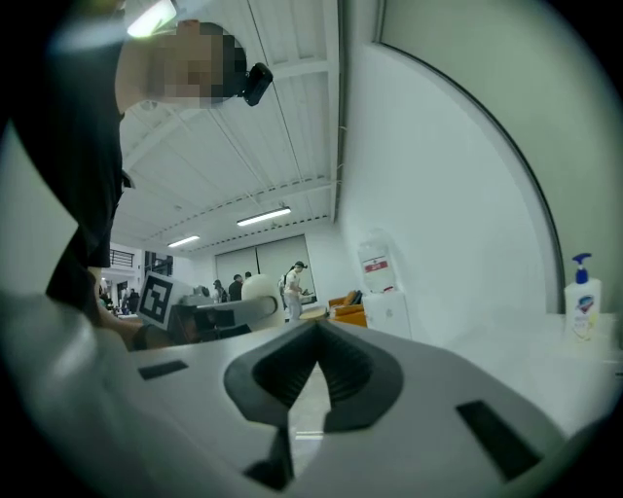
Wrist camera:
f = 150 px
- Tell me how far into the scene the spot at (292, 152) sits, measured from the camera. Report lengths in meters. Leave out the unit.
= 1.963
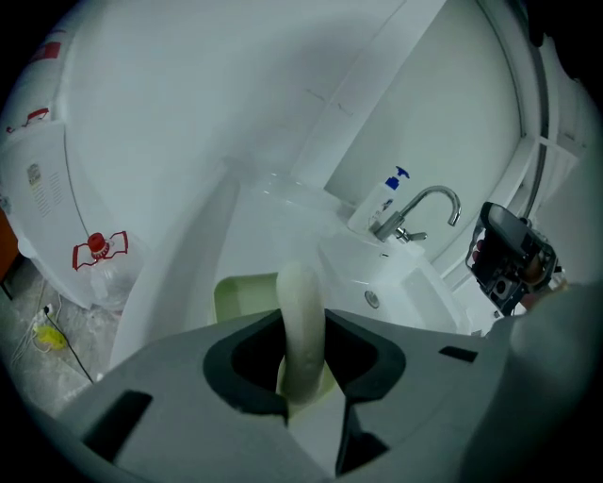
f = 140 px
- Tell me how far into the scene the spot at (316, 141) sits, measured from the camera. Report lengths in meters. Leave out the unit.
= 0.289
